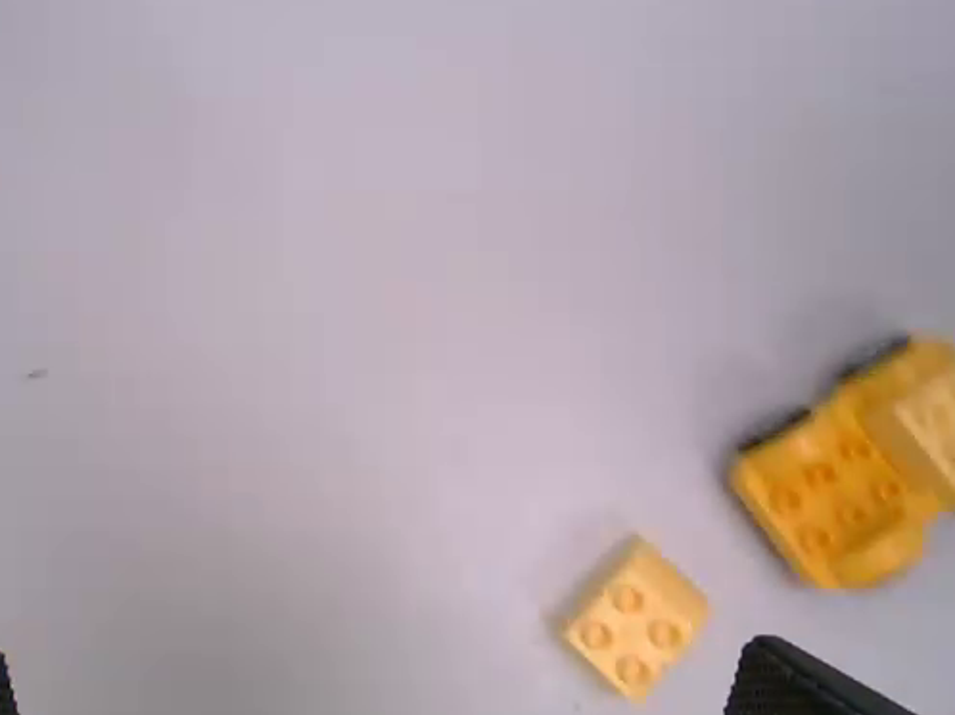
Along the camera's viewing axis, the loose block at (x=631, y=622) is 24.8 cm out.
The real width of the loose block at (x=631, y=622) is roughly 4.5 cm.
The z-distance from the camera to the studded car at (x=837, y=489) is 25.5 cm.
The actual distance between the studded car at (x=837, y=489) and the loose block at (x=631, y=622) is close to 8.5 cm.
